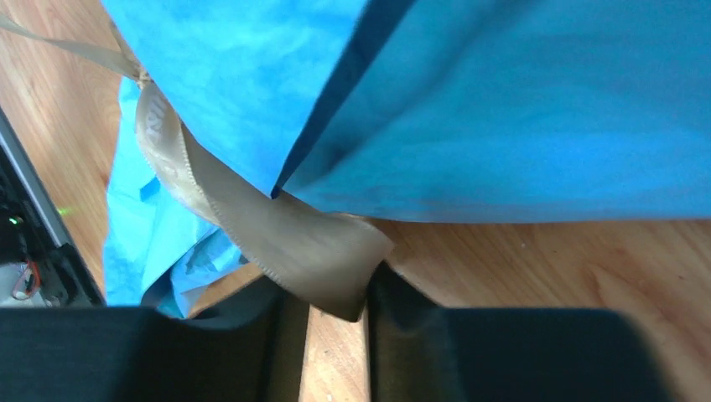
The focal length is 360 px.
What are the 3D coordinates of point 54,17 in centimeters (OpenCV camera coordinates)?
(-22.1, -13.5, 26.6)

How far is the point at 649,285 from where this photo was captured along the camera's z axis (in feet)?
0.342

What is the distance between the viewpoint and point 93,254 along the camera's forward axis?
326 mm

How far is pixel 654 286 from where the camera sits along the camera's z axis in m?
0.104

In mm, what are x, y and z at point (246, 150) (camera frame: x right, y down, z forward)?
(-23, -10, 77)

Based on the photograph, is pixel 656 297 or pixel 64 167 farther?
pixel 64 167

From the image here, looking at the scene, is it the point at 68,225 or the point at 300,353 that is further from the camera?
the point at 68,225

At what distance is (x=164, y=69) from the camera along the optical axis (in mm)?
70

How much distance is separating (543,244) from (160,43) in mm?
119

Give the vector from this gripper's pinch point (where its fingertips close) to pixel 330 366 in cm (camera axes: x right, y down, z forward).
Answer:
(-0.5, 6.7, 3.7)

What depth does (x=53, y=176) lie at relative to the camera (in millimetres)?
339

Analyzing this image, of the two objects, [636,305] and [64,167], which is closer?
[636,305]

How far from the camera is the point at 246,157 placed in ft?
0.258

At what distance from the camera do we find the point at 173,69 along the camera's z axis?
6.8cm

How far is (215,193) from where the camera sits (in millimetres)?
94

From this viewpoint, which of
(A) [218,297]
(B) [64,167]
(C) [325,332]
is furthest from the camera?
(B) [64,167]

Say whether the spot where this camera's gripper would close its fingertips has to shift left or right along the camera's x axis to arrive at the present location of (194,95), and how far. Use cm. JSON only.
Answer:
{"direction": "left", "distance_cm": 2.5}

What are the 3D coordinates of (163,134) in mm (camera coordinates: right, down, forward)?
(-52, -18, 99)

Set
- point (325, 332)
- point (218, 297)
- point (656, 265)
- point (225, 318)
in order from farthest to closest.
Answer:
point (218, 297), point (325, 332), point (656, 265), point (225, 318)

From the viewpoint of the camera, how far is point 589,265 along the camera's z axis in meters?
0.112

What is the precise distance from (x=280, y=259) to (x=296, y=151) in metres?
0.034

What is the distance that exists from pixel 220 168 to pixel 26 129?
1.260 ft

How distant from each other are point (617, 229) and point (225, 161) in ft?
0.365

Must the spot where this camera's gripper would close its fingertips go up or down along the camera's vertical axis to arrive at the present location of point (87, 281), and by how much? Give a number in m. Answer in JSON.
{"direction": "down", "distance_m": 0.062}

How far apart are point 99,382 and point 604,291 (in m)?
0.129

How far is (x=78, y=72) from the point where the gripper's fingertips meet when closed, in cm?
25.6
